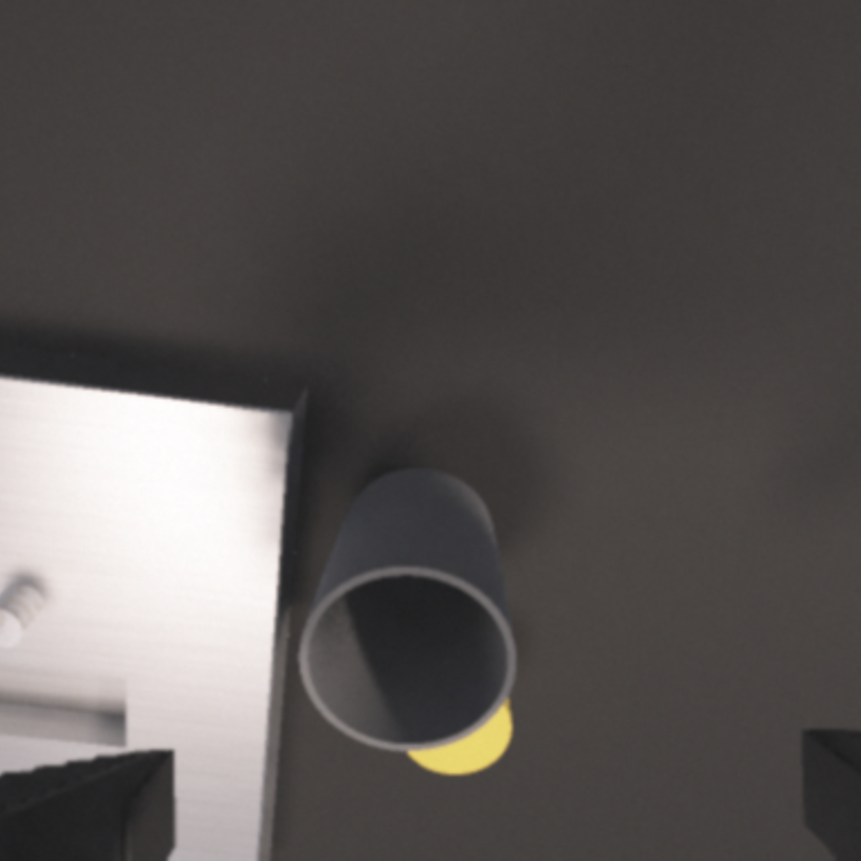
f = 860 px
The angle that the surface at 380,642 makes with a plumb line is 3 deg.
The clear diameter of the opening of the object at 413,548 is 0.033 meters.
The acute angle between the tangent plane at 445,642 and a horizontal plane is 87 deg.
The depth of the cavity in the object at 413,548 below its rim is 0.044 meters.
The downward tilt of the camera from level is 70 deg.
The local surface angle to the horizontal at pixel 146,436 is 0 deg.
